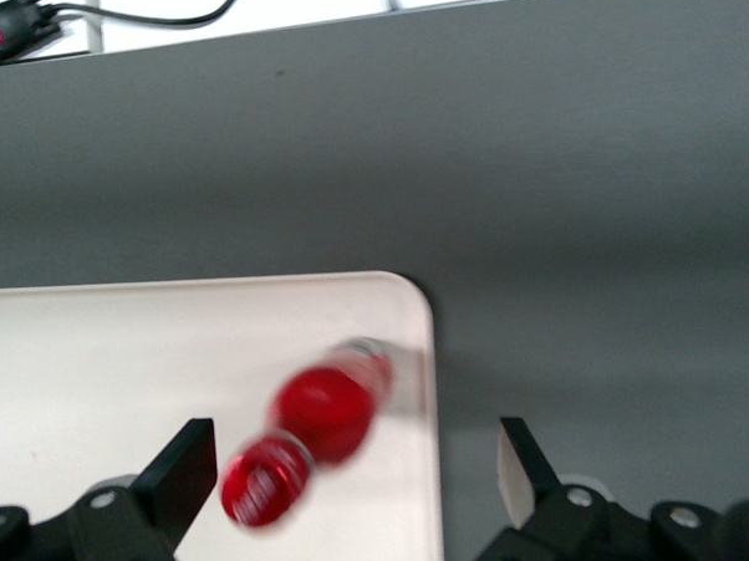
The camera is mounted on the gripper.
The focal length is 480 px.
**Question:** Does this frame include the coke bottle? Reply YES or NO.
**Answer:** YES.

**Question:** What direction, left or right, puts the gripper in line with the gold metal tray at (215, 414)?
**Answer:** Gold metal tray not visible.

